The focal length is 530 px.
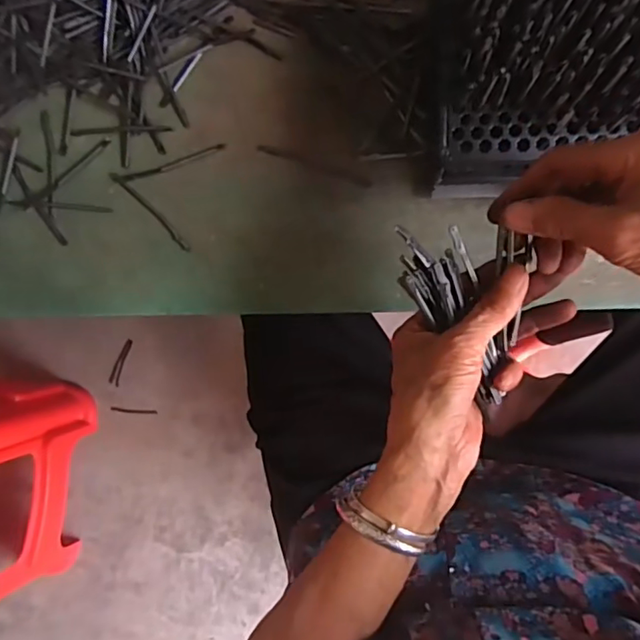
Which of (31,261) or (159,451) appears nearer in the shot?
(31,261)

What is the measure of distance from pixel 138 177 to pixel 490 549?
40.1 cm

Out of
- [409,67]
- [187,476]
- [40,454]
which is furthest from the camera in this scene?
[187,476]

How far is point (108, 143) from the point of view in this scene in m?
0.460

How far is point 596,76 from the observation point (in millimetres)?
321

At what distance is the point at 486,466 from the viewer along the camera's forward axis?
1.532 feet

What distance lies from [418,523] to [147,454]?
2.880 feet

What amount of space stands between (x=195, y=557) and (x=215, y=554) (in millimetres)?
41

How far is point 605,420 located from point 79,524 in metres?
1.001

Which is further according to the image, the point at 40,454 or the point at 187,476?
the point at 187,476

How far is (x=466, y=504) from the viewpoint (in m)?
0.413

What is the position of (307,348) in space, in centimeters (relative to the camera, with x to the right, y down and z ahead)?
(-1.3, 2.9, 54.4)

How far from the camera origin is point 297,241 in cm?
44.6

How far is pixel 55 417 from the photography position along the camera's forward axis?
0.985m

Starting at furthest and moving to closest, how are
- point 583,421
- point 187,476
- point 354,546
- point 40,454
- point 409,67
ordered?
point 187,476 > point 40,454 > point 583,421 > point 409,67 > point 354,546

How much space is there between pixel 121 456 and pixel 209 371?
257mm

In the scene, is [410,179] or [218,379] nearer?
[410,179]

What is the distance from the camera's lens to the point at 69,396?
103.0 cm

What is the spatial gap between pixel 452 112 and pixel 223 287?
0.224 metres

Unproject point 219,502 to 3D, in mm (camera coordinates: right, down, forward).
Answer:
(-201, 366, 1048)

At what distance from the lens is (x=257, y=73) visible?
450 millimetres

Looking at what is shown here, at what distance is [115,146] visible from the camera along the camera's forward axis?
0.460m

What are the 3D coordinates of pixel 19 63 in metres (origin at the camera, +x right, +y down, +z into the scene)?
(-0.258, -0.221, 0.453)
